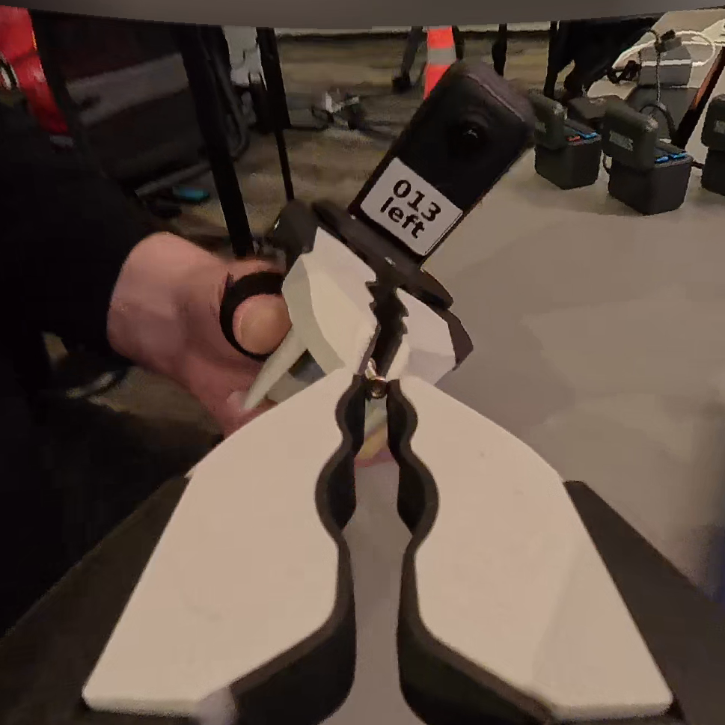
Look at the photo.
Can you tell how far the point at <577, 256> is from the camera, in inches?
Depth: 21.3 in.
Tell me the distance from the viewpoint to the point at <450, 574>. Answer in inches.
Roughly 3.0 in.
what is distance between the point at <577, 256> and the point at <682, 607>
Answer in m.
About 0.509 m, straight-line.
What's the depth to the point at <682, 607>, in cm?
7.2 cm or so.
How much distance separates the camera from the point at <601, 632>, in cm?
Close to 6.9 cm.
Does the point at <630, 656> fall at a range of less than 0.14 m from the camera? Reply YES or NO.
YES
